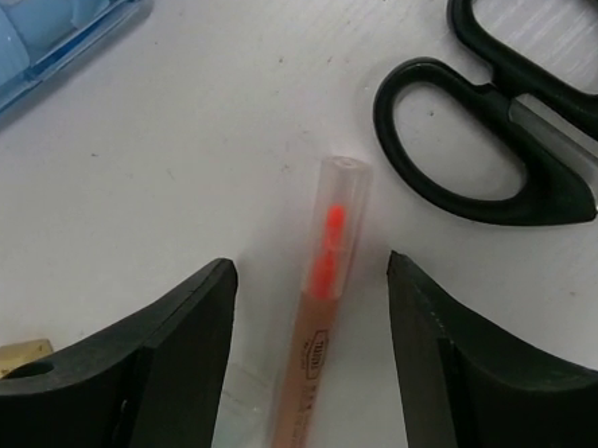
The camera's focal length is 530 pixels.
**Question:** How far is point (306,35) located from point (531,8), in centimetres? Round it.
**Answer:** Roughly 5 cm

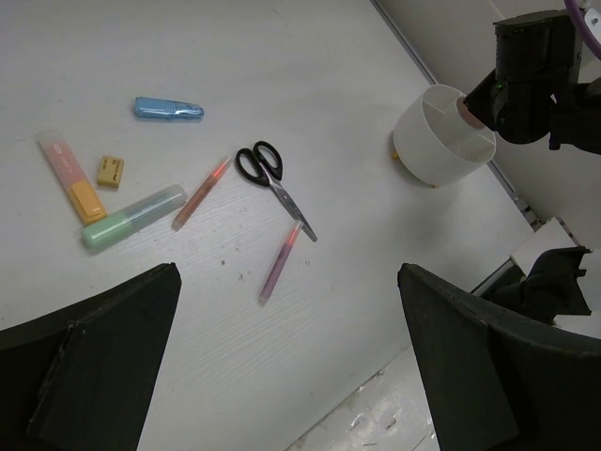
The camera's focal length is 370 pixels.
**Question:** How far is point (426,378) located from point (126,384), in centimetres? Round it.
**Answer:** Roughly 9 cm

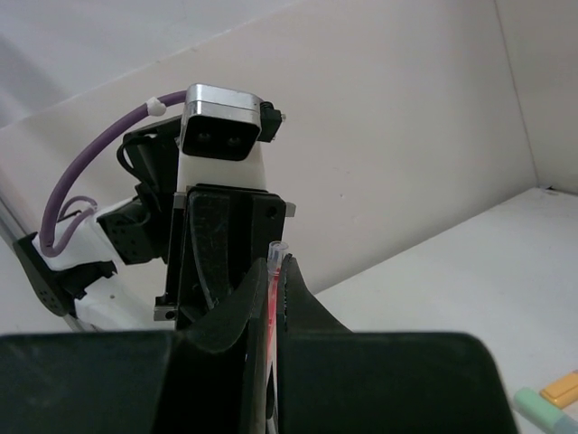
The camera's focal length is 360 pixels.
**Question:** How far is point (293,286) located from point (185,287), in centimetres? Round it.
**Answer:** Roughly 13 cm

